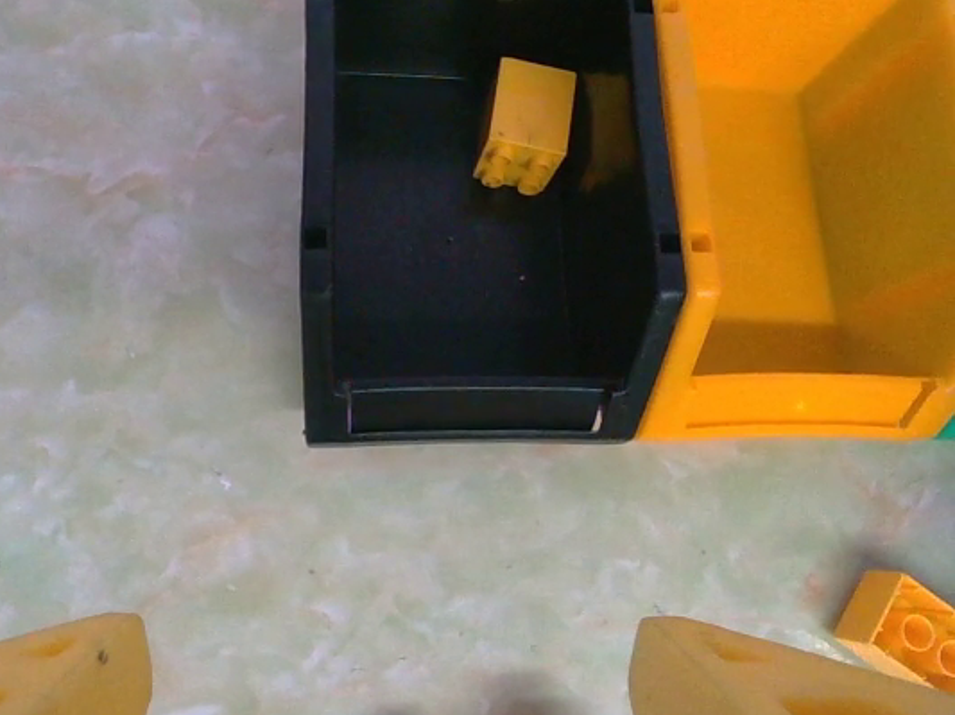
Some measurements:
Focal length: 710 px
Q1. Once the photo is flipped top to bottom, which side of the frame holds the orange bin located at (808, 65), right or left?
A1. Right.

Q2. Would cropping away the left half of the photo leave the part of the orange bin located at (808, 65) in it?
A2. Yes.

